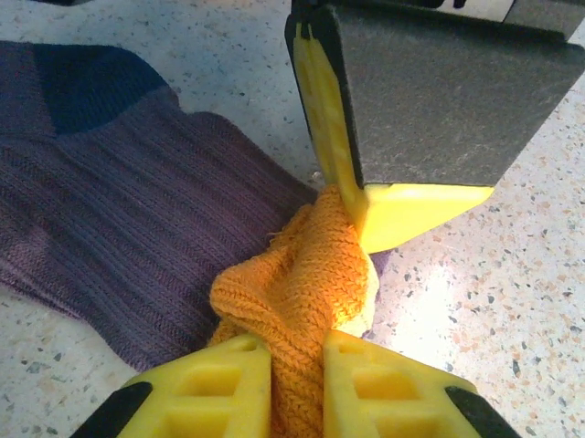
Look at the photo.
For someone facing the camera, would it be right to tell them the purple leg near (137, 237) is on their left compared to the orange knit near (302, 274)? no
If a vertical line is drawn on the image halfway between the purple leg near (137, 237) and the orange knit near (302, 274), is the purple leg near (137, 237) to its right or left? left
